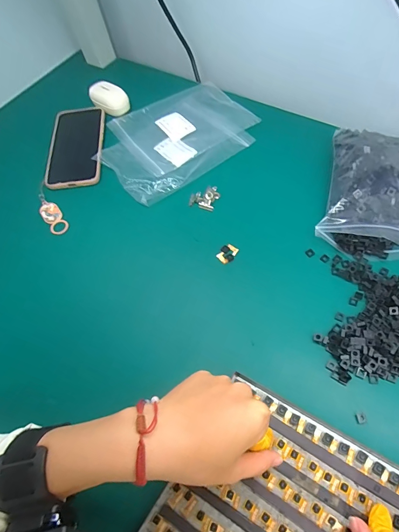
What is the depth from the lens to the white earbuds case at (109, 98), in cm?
54.8
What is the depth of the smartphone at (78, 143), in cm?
51.2
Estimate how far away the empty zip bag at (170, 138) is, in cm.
51.7
